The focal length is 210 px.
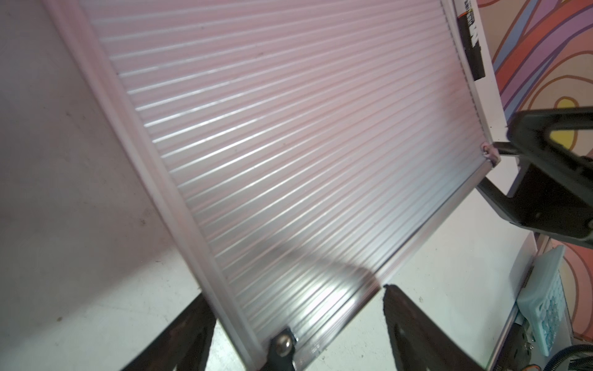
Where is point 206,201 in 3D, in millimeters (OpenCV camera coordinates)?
(-32, 6, 75)

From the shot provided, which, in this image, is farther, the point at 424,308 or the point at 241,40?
the point at 424,308

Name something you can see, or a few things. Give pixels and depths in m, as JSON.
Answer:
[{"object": "ribbed silver aluminium case", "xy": [288, 145], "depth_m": 0.088}]

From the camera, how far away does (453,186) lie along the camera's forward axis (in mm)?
136

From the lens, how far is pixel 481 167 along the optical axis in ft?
0.485

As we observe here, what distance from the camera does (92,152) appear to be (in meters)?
0.109

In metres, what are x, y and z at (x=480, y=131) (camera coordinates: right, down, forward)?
(0.136, -0.036, 0.154)

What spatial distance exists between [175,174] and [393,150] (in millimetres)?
106

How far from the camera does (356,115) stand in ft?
0.342

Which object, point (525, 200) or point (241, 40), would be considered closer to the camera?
point (241, 40)

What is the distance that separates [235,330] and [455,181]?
151mm

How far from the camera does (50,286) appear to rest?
10.1 cm

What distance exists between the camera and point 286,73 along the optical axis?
88 mm

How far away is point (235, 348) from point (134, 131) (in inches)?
3.12

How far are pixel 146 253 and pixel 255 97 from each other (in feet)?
0.343

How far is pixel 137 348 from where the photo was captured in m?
0.116

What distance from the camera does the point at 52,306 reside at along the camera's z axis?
0.332 ft

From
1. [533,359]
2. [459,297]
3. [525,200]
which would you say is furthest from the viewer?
[533,359]
